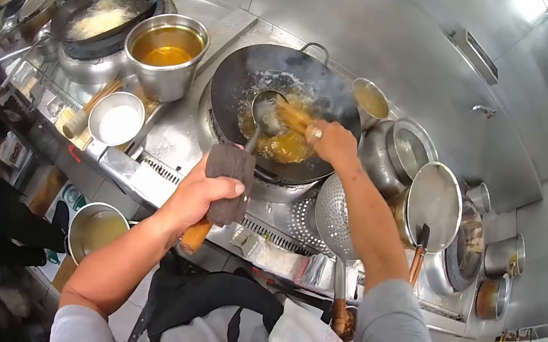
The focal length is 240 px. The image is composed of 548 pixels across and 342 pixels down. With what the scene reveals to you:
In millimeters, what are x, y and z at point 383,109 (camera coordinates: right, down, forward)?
(450, -249, 887)

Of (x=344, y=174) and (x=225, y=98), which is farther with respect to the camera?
(x=225, y=98)

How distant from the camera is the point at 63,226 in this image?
1.059 meters

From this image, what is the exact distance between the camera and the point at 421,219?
2.186 ft

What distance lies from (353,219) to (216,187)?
0.262 meters

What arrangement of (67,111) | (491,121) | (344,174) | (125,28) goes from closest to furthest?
(344,174) → (67,111) → (125,28) → (491,121)

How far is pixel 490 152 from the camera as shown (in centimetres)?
98.0

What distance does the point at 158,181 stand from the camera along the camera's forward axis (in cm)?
62.2

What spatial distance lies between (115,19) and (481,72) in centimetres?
148.2

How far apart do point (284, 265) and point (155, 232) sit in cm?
43.9

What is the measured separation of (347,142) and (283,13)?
0.825 m

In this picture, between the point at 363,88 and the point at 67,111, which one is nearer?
the point at 67,111

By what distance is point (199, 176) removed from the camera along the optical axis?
0.998 feet

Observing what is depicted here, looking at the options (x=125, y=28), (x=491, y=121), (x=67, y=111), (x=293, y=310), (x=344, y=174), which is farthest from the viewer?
(x=491, y=121)

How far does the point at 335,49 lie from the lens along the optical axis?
1.006 meters

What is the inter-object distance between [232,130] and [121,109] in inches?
13.41

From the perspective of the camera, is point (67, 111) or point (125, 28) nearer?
point (67, 111)

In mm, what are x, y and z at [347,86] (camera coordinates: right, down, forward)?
(243, -278, 733)

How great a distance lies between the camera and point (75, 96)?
0.632 meters

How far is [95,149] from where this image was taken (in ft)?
1.888

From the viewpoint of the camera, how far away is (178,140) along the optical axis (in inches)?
28.49

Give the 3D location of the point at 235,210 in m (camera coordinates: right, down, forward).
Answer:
(-0.050, 0.051, 0.306)

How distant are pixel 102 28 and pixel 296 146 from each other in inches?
31.20
